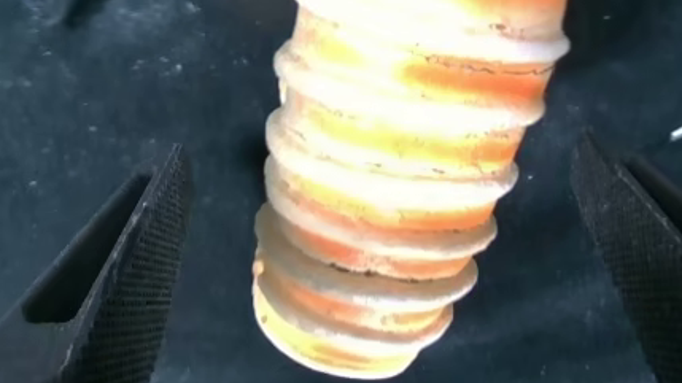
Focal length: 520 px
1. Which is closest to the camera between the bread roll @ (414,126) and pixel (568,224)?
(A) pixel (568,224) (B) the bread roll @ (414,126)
(B) the bread roll @ (414,126)
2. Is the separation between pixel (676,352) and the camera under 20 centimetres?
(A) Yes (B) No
(A) Yes
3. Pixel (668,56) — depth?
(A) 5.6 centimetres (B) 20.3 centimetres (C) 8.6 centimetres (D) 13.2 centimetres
(D) 13.2 centimetres
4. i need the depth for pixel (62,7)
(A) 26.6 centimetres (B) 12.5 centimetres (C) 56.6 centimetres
(B) 12.5 centimetres
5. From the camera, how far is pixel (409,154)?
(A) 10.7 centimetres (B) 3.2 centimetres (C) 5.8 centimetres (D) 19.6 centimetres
(A) 10.7 centimetres
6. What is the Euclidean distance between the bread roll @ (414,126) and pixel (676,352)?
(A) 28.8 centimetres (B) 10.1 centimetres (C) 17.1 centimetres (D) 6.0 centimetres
(D) 6.0 centimetres
